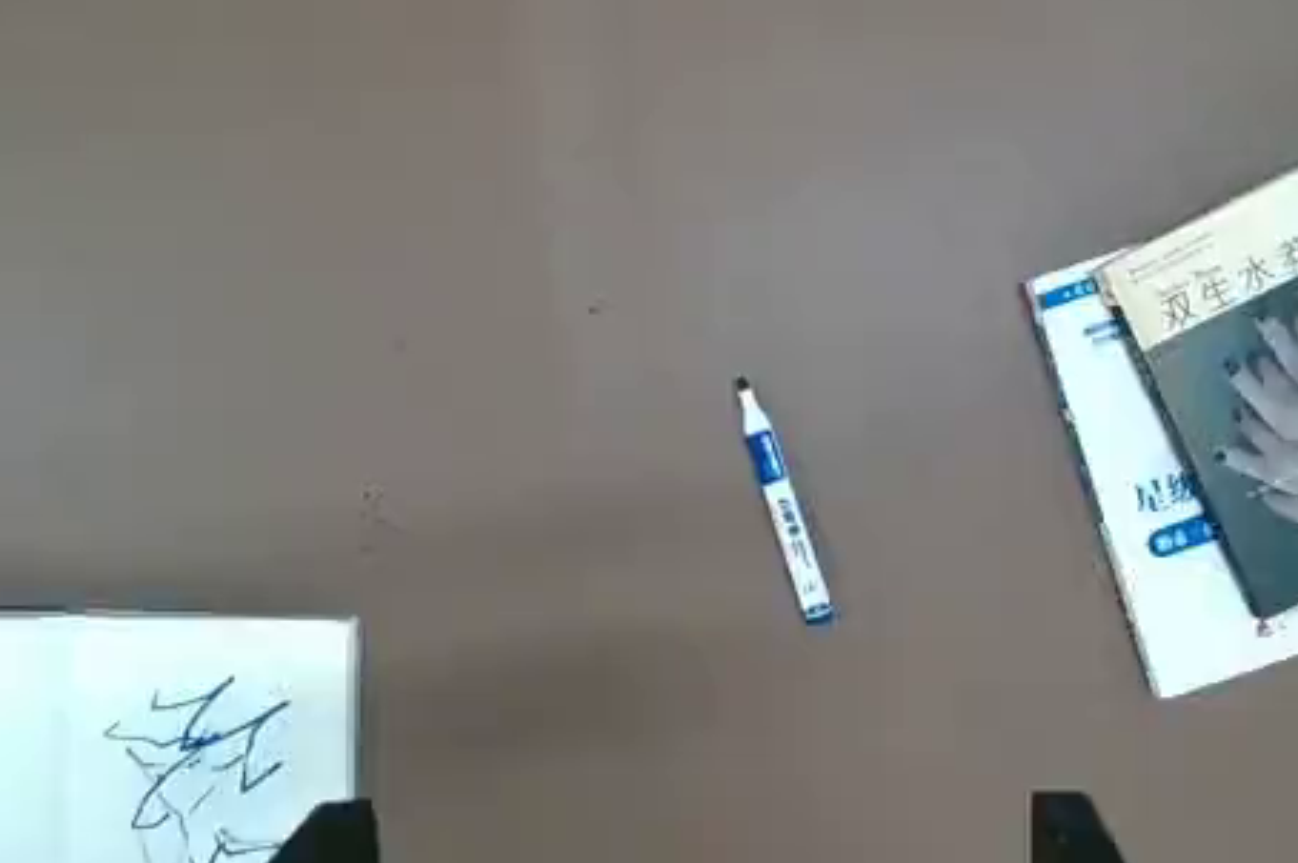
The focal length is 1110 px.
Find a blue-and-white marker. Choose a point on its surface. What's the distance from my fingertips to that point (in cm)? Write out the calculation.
Where the fingertips would meet: pixel (715, 801), depth ≈ 15.6 cm
Blue-and-white marker: pixel (761, 438), depth ≈ 58.4 cm
Forward = object depth - fingertip depth = 58.4 - 15.6 = 42.8 cm
Right of the fingertips ≈ 0.1 cm
Down from the fingertips ≈ -4.2 cm
Distance = √(forward² + right² + down²) = √(42.8² + 0.1² + (-4.2)²) = 43.0 cm
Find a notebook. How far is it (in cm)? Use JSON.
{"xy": [81, 778], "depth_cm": 58.1}
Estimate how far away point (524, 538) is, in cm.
59.2
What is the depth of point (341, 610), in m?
0.591
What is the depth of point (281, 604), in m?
0.590
